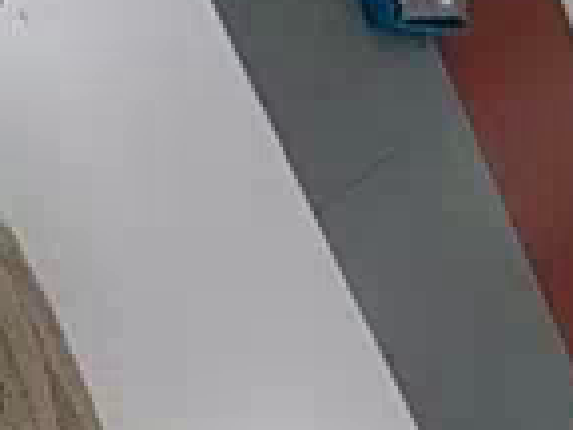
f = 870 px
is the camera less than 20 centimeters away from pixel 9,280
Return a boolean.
false

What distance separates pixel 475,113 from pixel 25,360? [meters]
They're about 1.984 meters apart.

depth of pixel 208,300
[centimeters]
Pixel 208,300 sits about 37.2 centimeters away.

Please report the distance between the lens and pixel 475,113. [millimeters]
2171 millimeters.

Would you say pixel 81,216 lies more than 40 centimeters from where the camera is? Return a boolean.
false

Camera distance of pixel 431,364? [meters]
It's 1.817 meters away.

